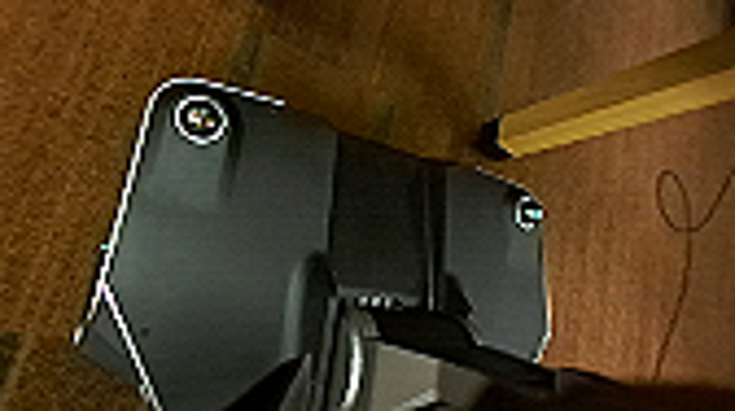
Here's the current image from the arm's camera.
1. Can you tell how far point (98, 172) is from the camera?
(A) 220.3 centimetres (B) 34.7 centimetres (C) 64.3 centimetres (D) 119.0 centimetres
(C)
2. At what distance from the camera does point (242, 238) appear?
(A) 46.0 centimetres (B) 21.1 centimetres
(A)
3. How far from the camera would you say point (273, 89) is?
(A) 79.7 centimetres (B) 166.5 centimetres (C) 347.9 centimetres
(A)
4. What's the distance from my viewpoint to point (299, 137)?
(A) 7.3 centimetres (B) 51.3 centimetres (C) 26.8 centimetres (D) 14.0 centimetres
(B)
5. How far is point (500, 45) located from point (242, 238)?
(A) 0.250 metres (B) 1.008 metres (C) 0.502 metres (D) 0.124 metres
(B)
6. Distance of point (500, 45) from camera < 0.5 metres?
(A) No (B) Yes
(A)
